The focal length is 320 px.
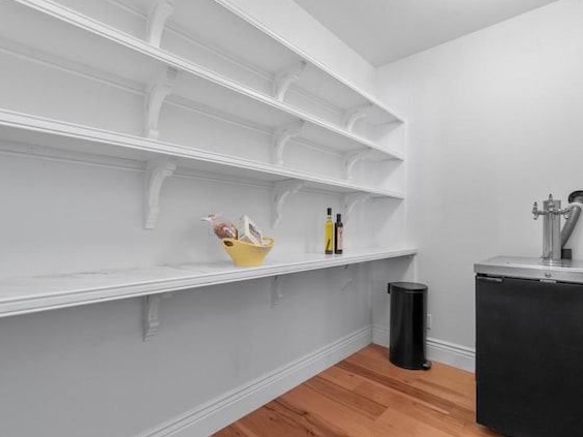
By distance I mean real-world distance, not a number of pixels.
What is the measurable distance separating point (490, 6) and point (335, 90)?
1134 mm

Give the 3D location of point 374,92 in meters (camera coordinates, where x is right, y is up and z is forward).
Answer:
(0.75, 1.13, 2.87)

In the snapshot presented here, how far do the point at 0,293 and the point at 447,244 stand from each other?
2508 millimetres

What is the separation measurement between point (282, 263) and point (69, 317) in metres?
0.84

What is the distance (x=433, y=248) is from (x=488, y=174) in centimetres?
66

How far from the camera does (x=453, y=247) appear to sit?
7.85 ft

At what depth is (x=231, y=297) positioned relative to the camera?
1656mm

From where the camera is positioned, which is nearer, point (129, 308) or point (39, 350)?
point (39, 350)

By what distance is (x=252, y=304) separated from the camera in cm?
178

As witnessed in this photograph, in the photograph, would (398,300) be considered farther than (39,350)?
Yes

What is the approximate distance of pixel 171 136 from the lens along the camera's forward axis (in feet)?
4.58

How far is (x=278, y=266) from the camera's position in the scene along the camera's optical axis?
1.45 m

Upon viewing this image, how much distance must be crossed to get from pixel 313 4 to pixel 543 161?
1.78 m

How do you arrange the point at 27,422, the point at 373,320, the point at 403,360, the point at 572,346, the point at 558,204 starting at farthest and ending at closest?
1. the point at 373,320
2. the point at 403,360
3. the point at 558,204
4. the point at 572,346
5. the point at 27,422

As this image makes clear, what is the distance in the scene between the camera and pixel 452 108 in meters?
2.42

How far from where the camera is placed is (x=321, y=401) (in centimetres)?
185

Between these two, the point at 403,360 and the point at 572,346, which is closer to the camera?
the point at 572,346

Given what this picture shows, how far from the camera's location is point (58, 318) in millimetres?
1101

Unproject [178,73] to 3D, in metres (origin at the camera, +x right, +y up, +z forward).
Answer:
(-0.43, 0.55, 1.20)

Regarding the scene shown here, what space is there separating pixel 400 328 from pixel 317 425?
98 cm

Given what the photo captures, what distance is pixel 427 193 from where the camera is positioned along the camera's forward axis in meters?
2.53

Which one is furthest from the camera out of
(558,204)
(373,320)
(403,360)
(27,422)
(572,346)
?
(373,320)

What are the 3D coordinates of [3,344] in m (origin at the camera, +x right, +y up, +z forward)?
(-0.90, -0.40, 1.00)
